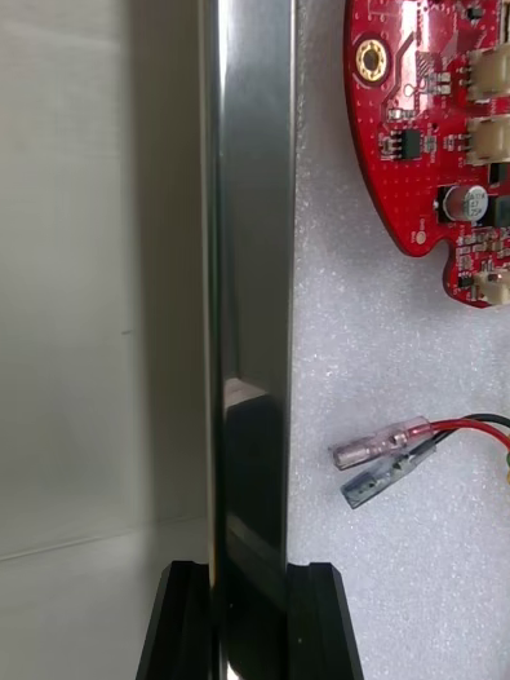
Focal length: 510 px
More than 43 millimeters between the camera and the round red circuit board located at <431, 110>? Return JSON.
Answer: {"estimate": true}
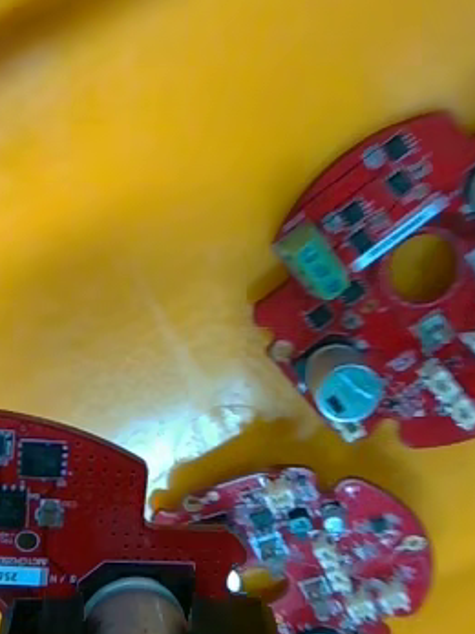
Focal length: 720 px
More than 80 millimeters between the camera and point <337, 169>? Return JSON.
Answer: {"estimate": true}
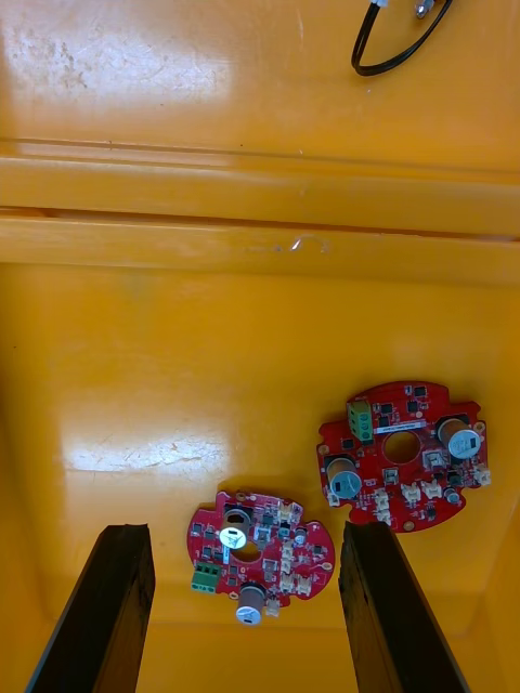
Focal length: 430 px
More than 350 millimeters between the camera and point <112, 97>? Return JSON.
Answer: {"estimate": false}
